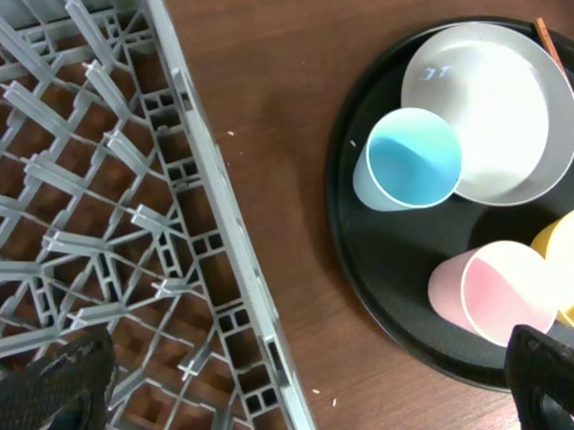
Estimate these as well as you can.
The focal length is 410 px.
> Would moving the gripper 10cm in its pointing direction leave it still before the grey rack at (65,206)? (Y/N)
Y
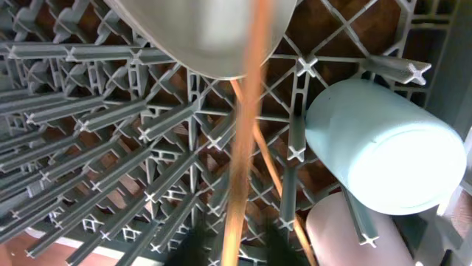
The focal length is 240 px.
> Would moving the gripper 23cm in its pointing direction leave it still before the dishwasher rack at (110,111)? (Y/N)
N
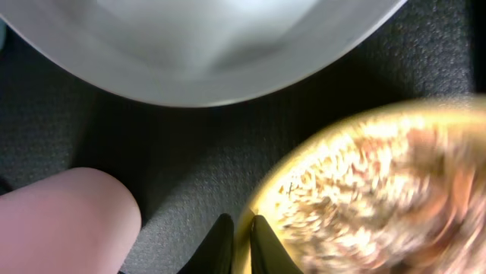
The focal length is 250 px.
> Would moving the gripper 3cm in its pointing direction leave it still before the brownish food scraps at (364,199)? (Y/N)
N
